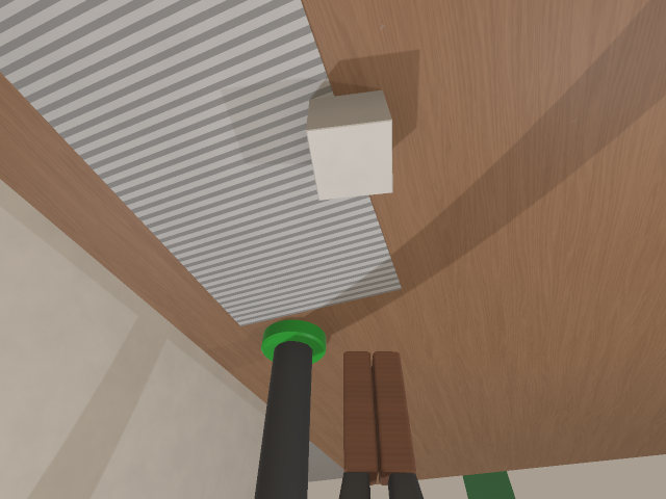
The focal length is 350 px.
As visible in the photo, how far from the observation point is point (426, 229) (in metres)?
0.360

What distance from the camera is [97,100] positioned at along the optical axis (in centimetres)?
26.7

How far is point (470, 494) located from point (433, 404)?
2.008m

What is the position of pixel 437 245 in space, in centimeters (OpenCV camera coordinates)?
(11.4, -0.4, 37.6)

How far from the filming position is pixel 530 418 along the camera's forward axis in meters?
0.702

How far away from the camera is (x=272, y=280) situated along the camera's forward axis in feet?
1.344

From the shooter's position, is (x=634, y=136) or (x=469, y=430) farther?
(x=469, y=430)

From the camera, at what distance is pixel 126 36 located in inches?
9.39

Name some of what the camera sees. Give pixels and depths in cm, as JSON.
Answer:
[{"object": "cube", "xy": [351, 145], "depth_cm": 23.4}]

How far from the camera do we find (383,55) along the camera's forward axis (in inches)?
9.81

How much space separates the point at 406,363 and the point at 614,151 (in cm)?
38.5

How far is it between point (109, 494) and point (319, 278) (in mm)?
486

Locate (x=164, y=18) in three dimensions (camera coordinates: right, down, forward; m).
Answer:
(-0.112, -0.155, 0.231)

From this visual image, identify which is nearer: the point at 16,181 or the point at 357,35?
the point at 357,35

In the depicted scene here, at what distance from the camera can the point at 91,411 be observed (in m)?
0.534

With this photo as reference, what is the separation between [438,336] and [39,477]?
1.842 feet

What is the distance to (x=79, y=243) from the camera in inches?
14.59

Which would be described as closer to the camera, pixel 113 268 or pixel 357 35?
pixel 357 35
